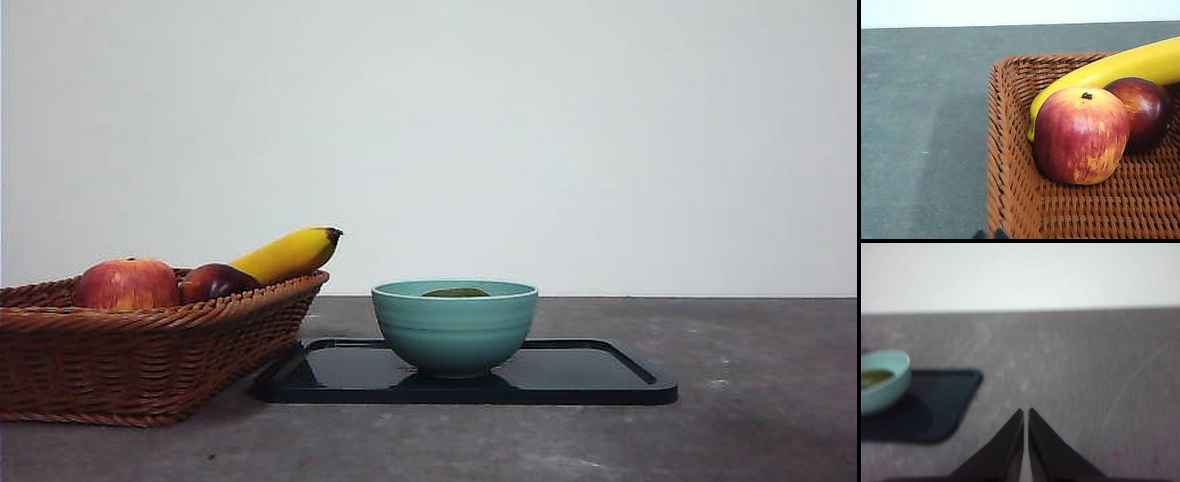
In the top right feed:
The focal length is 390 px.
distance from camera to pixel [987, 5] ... 72 cm
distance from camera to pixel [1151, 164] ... 34 cm
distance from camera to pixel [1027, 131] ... 36 cm
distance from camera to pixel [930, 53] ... 61 cm
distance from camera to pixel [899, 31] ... 70 cm
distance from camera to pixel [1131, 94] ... 34 cm
